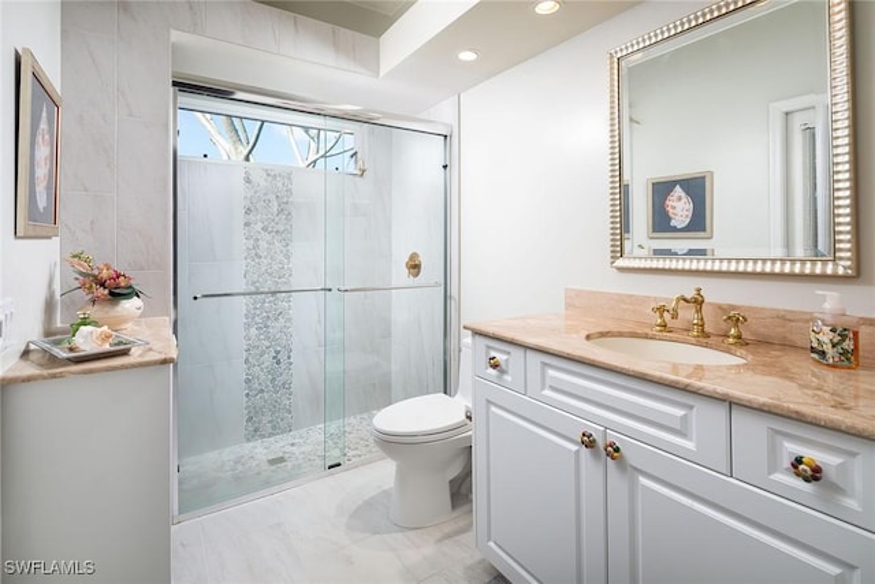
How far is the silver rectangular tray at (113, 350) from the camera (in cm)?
131.8
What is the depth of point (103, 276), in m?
1.579
